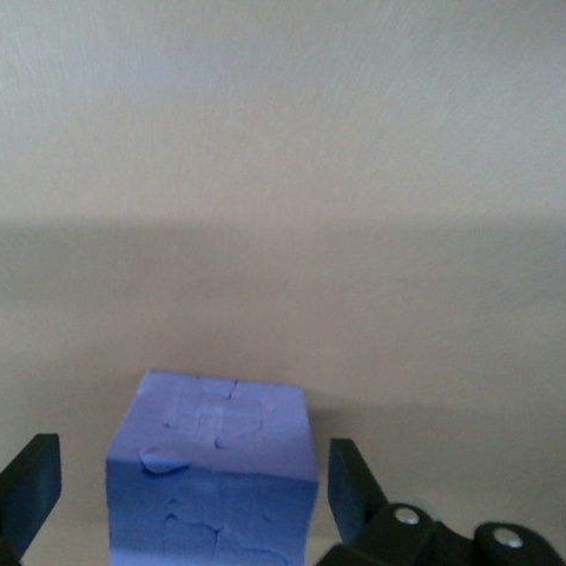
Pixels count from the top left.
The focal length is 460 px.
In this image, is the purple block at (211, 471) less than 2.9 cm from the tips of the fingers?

no

